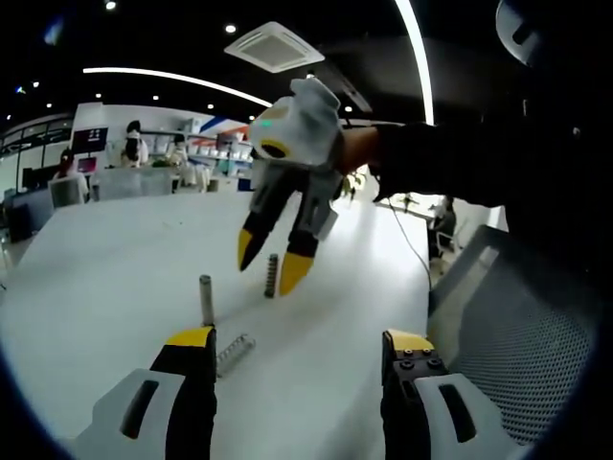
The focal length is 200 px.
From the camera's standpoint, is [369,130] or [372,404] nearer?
[372,404]

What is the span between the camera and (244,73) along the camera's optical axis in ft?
8.701

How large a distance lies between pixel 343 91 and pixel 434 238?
10.301 ft

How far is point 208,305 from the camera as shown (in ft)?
0.559

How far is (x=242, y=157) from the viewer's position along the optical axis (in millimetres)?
4258

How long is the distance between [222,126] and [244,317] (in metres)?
5.161

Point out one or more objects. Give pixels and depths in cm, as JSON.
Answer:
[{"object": "loose spring", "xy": [233, 353], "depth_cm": 15.2}]

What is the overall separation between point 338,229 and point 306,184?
517 millimetres

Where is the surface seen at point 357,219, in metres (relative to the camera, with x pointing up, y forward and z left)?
(0.084, 0.953, -0.259)

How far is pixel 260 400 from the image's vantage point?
114 millimetres

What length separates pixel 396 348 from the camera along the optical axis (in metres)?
0.082

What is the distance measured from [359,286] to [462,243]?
4.062 meters

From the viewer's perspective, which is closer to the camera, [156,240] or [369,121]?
[156,240]

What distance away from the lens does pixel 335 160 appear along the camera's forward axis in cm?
18.6

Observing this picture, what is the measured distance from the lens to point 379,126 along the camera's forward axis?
0.220m

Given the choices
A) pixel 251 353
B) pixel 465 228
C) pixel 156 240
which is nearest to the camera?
pixel 251 353

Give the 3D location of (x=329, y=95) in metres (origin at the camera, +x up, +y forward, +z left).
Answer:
(0.114, 0.133, -0.021)

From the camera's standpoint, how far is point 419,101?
8.597 ft
